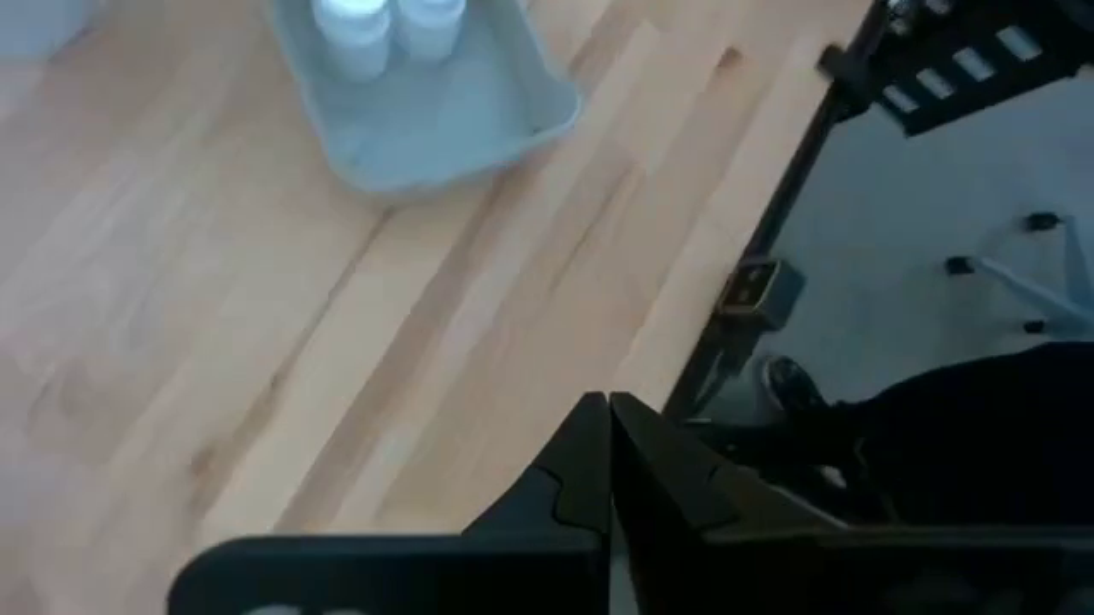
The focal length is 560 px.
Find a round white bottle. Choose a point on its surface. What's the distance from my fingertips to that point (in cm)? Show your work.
Where the fingertips would meet: at (602, 410), depth: about 11.0 cm
Round white bottle: at (354, 45), depth: about 30.3 cm
Ahead = object depth - fingertip depth = 30.3 - 11.0 = 19.3 cm
Right of the fingertips: about -11.9 cm
Down from the fingertips: about -16.7 cm
Straight-line distance = sqrt(ahead^2 + right^2 + down^2) = sqrt(19.3^2 + (-11.9)^2 + (-16.7)^2) = 28.2 cm
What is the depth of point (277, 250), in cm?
34.2
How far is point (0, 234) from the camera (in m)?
0.302
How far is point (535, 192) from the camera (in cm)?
39.4
